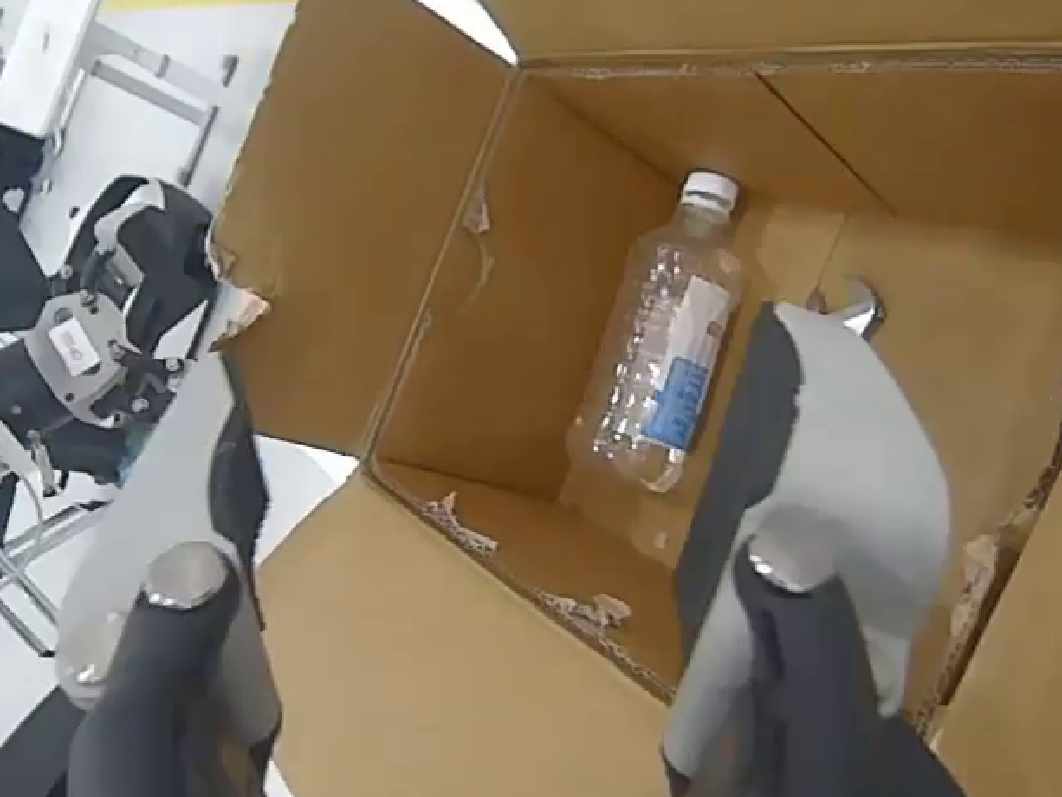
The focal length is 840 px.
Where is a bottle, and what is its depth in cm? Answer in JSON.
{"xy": [641, 409], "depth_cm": 47.9}
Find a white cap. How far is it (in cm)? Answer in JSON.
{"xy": [704, 187], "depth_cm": 48.4}
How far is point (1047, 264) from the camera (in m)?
0.371
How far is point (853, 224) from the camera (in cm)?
44.6
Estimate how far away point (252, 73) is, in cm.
269.0
